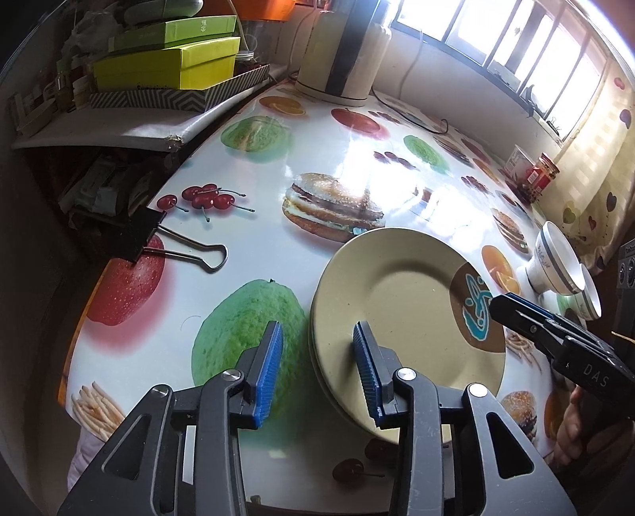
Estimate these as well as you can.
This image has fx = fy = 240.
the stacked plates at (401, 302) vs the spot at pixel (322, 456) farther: the stacked plates at (401, 302)
